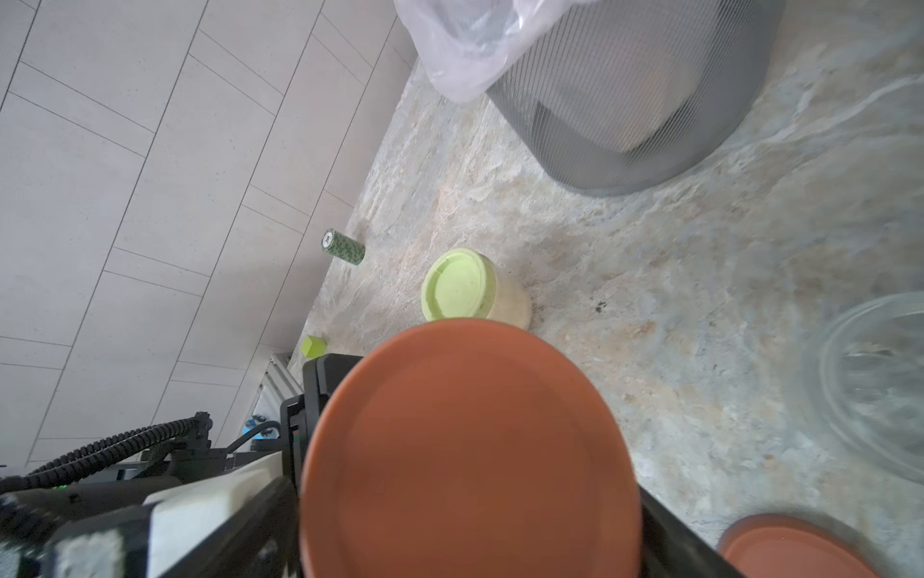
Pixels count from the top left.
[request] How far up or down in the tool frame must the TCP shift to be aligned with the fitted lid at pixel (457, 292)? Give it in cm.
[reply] It's 4.3 centimetres down.
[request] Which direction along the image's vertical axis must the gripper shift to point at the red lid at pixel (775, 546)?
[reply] Camera frame says down.
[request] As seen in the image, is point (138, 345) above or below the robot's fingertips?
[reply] Point (138, 345) appears above the robot's fingertips in the image.
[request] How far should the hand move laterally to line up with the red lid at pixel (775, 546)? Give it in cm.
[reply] I'd say 22.1 centimetres right.
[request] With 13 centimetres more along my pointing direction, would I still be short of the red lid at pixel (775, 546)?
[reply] no
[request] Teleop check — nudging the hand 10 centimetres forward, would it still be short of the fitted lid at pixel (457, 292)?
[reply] yes
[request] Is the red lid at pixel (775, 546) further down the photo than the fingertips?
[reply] Yes.
